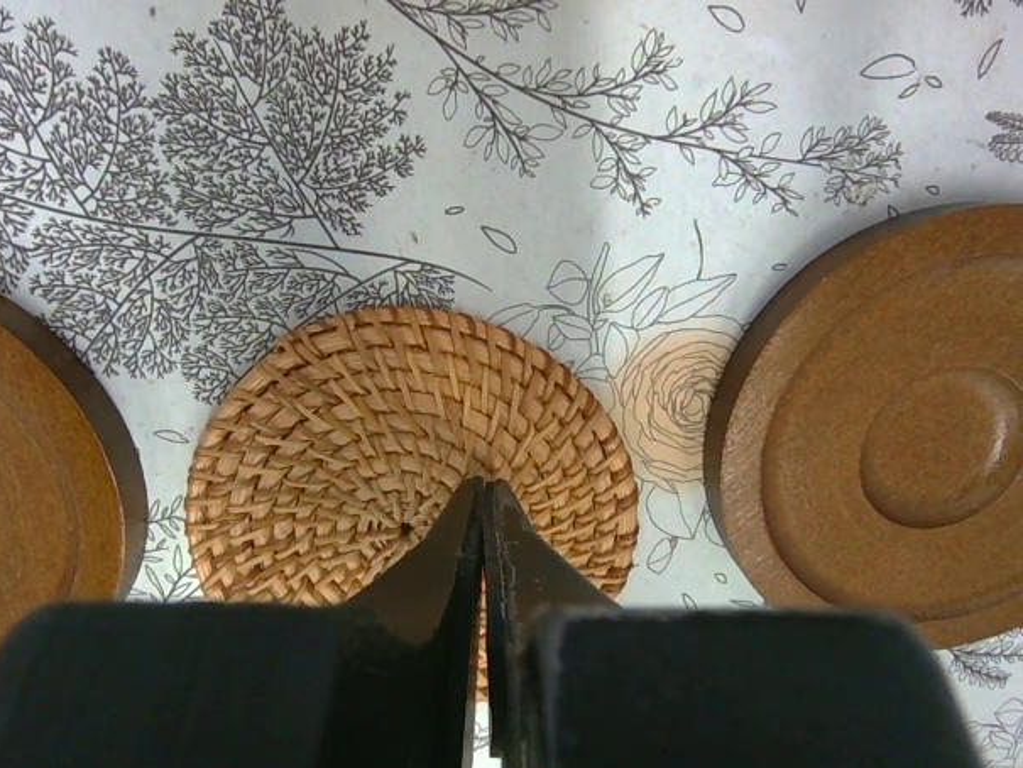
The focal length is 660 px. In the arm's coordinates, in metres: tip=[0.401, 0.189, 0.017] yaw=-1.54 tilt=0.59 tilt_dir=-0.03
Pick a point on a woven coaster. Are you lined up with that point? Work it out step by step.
Woven coaster: at (333, 455)
Going straight down, the gripper lands at: (483, 478)
Error right in the image ≈ -0.034 m
Error up in the image ≈ 0.008 m
Image right, in the arm's axes = (cos(yaw), sin(yaw)) = (cos(-1.54), sin(-1.54)) = (0.031, -1.000)
Image up, in the arm's axes = (-sin(yaw), cos(yaw)) = (1.000, 0.031)
Move = error right × image right + error up × image up = -0.034 × (0.031, -1.000) + 0.008 × (1.000, 0.031) = (0.007, 0.034) m
New position = tip + move = (0.401, 0.189) + (0.007, 0.034) = (0.408, 0.223) m
Distance to move = √(0.007² + 0.034²) = 0.035 m
Lined up (within 0.02 m)? 0.035 ≥ 0.02, so no
